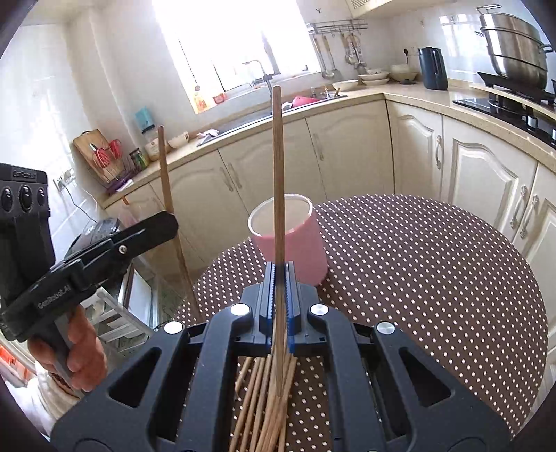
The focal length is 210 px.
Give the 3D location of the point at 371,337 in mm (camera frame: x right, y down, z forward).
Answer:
(34, 45, 64)

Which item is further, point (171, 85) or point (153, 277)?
point (171, 85)

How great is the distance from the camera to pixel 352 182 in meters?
1.079

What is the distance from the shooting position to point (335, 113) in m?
0.874

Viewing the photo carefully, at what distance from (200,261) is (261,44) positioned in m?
1.537

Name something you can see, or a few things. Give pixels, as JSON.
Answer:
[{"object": "pink cylindrical cup", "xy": [288, 236]}]

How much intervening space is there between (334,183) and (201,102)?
104.3cm

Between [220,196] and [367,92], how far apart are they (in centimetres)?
92.6

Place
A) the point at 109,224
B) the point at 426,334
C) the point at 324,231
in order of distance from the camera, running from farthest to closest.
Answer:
the point at 109,224
the point at 324,231
the point at 426,334

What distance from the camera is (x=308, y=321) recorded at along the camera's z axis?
76mm

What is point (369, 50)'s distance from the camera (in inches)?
43.56

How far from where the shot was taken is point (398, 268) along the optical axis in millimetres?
248

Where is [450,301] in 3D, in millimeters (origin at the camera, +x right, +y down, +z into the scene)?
(204, 104, 178)

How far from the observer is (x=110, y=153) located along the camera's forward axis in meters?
0.994

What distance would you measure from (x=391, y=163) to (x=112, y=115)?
1760 millimetres

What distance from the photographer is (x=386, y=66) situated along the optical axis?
1162 mm

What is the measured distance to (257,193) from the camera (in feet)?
3.464

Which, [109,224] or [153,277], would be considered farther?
[153,277]
